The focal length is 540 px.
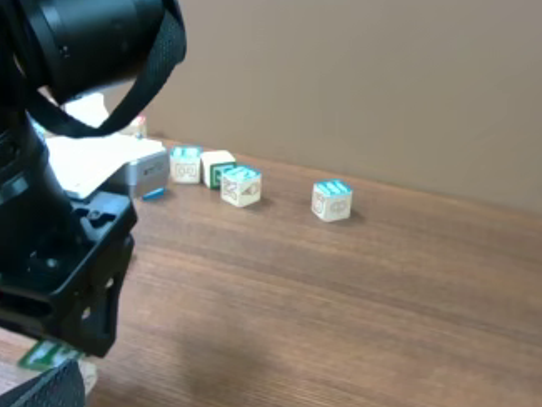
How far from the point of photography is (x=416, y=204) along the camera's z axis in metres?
0.590

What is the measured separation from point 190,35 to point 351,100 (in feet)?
0.679

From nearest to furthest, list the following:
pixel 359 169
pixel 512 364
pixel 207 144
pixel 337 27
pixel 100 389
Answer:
pixel 100 389, pixel 512 364, pixel 337 27, pixel 359 169, pixel 207 144

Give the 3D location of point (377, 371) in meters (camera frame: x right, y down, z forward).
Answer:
(0.072, 0.113, 0.359)

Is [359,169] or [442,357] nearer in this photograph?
[442,357]

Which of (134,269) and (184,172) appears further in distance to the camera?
(184,172)

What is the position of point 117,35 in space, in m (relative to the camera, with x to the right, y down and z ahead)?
(-0.060, -0.067, 0.225)

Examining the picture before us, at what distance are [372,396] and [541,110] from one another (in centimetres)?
36.8

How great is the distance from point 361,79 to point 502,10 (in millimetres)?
165

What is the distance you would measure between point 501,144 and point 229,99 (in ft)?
1.069

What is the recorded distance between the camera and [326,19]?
0.585m

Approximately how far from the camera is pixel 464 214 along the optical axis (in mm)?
570

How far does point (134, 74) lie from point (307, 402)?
217 mm

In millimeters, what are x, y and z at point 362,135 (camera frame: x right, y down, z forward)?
(109, -79, 626)

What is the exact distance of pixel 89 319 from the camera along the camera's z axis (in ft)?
0.977

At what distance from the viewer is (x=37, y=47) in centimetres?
21.3

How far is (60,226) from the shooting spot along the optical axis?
26.3 centimetres

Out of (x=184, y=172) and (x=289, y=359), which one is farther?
(x=184, y=172)

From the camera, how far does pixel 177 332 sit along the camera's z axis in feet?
1.281

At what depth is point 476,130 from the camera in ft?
1.878

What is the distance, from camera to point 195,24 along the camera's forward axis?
0.648 metres

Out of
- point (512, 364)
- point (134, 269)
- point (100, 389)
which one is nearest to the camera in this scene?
point (100, 389)

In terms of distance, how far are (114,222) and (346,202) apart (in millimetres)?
311
